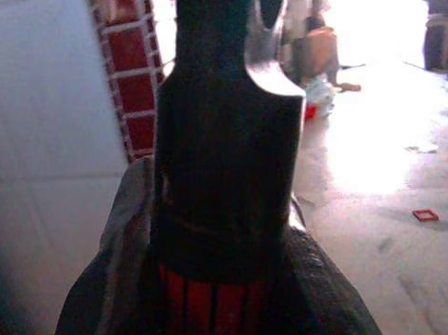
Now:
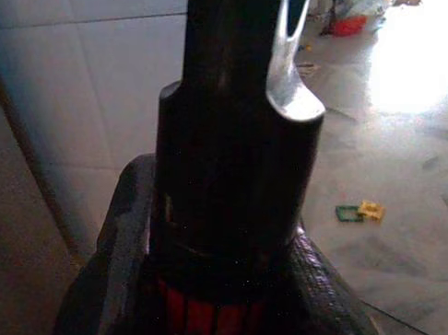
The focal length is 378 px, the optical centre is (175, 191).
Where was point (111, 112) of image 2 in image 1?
[63, 251]
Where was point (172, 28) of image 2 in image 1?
[108, 187]
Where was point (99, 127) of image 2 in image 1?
[54, 263]
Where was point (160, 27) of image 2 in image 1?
[98, 186]
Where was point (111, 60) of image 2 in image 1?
[59, 210]
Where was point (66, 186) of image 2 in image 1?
[28, 314]
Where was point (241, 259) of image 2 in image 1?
on the gripper
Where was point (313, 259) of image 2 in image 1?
on the gripper
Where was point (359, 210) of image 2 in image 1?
hidden
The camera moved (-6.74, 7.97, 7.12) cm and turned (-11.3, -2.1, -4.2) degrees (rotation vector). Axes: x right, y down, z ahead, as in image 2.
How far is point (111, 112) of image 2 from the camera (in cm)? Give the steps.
Match in image 1: (63, 251)
Lens distortion: small
With the camera's turn undone = (63, 251) rotated by (11.3, 2.1, 4.2) degrees = (78, 168)
Shift in y = 168 − 112 = 56 px
Pixels from centre = 168 − 191 = -23 px
Depth = (focal length × move down − pixels from centre × move ahead) ÷ shift = (378 × 7.97 − (-23) × 7.12) ÷ 56 = (3012.66 − (-163.76)) ÷ 56 = 3176.42 ÷ 56 = 56.7 cm
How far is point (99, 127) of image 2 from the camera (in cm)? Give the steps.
Match in image 1: (54, 263)
Lens distortion: small
With the camera's turn undone = (54, 263) rotated by (11.3, 2.1, 4.2) degrees = (69, 179)
Shift in y = 179 − 127 = 52 px
Pixels from centre = 179 − 191 = -12 px
Depth = (focal length × move down − pixels from centre × move ahead) ÷ shift = (378 × 7.97 − (-12) × 7.12) ÷ 52 = (3012.66 − (-85.44)) ÷ 52 = 3098.1 ÷ 52 = 59.6 cm
